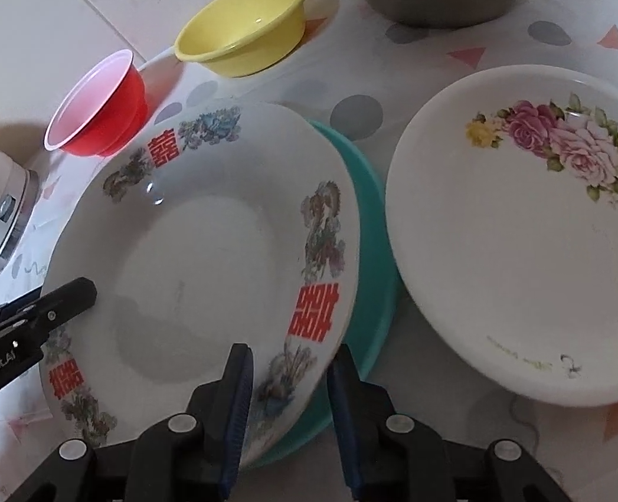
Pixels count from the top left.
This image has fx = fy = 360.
Depth ordering question: the dragon plate at pixel [207, 259] in front of the teal plate at pixel [375, 271] relative to the camera? no
Depth ordering question: the spot at [75, 286] in front of the spot at [266, 499] relative to the camera? no
Depth ordering question: the spot at [175, 306] in front of the rose plate at pixel [549, 236] relative to the camera? no
Depth ordering question: the spot at [279, 374] in front of the spot at [56, 55] relative to the camera? yes
Depth ordering question: the spot at [358, 140] in front of the spot at [430, 338] relative to the camera? no
If you measured straight from the dragon plate at pixel [207, 259] to the spot at [175, 306] with a ruler, what would you get? In meters, please. 0.030 metres
